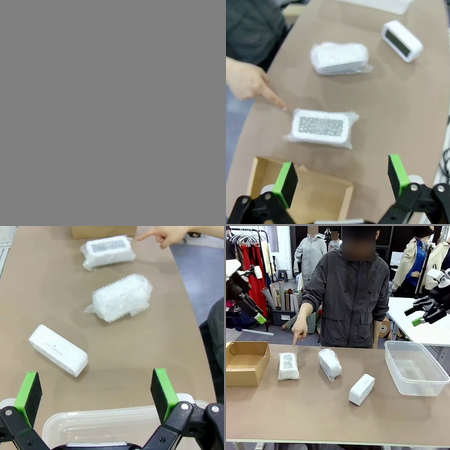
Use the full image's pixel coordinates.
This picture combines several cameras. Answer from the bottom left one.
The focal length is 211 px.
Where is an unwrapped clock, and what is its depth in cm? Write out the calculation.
Position in the image: (59, 350)
Opposite edges: (33, 331), (84, 367)
Apparent span = sqrt((84 - 33)^2 + (367 - 331)^2) = 62 px
Real span: about 13.8 cm
Distance from the camera = focal length * real span / apparent span = 211 * 13.8 / 62 = 47.0 cm
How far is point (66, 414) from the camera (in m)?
0.34
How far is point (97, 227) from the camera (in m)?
0.71
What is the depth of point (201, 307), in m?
1.75
